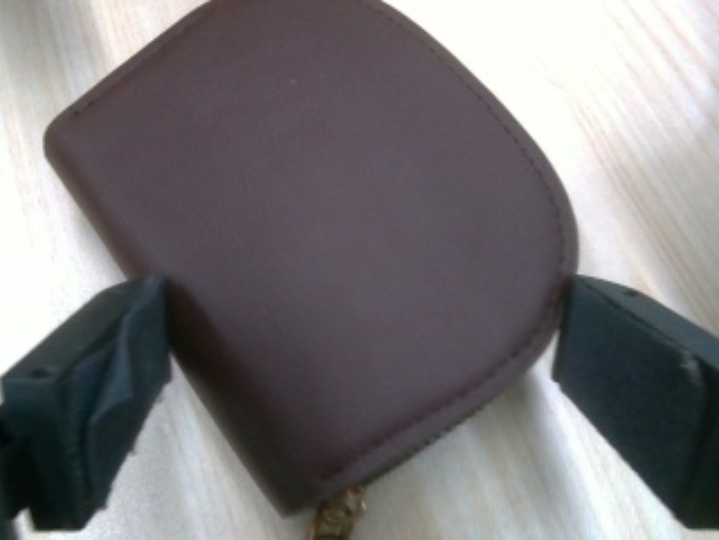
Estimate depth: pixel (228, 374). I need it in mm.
Around 88 mm
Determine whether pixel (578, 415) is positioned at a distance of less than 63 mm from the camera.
No
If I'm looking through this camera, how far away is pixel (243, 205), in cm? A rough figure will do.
Around 10 cm
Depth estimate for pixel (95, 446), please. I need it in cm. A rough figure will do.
Around 6 cm
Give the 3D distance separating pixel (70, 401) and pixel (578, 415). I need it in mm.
Around 107 mm
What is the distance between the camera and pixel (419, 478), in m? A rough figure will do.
Around 0.11 m
